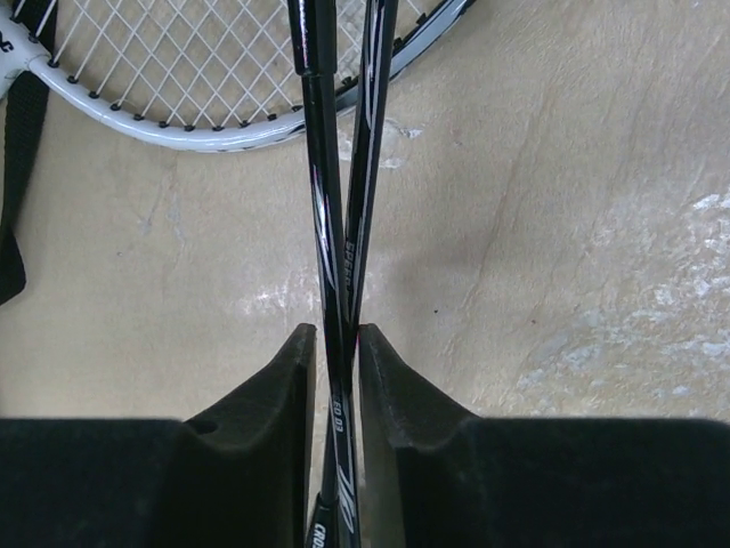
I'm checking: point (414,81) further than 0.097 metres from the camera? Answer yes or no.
Yes
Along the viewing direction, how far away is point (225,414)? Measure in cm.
7.8 centimetres
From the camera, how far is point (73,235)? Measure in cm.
20.9 centimetres
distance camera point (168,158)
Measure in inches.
7.2 inches
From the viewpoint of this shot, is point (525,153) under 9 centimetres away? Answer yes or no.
No
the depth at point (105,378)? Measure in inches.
9.4 inches
